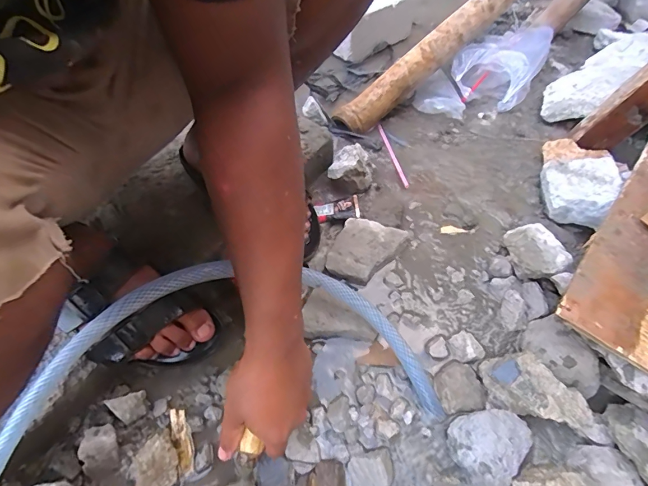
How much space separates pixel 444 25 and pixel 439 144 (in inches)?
10.05

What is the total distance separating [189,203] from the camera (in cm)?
54.1

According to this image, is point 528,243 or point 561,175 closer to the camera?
point 528,243

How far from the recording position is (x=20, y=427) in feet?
1.246

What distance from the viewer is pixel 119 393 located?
0.452 m

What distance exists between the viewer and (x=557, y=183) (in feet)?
1.915

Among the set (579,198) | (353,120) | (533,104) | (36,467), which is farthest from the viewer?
(533,104)

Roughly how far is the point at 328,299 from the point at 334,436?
15.8 cm

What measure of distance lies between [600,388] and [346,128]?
561 millimetres

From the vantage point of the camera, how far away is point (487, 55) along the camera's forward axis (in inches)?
30.13

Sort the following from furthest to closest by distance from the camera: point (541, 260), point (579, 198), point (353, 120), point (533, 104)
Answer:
point (533, 104) → point (353, 120) → point (579, 198) → point (541, 260)

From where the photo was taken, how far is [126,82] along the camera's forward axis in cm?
32.4

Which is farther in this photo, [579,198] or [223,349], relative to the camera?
[579,198]

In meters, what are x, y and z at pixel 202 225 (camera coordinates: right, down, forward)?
(-0.164, -0.024, 0.525)

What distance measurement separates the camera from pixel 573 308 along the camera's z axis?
0.406m

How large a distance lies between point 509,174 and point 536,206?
2.85 inches

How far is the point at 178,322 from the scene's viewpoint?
441 millimetres

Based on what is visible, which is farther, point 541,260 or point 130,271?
point 541,260

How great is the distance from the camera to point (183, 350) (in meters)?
0.450

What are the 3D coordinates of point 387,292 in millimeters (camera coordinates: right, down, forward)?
(87, 69, 526)

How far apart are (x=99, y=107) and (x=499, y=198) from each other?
1.900 feet

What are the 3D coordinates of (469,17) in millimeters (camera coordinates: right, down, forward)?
(302, -468, 790)

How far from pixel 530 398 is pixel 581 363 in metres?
0.076
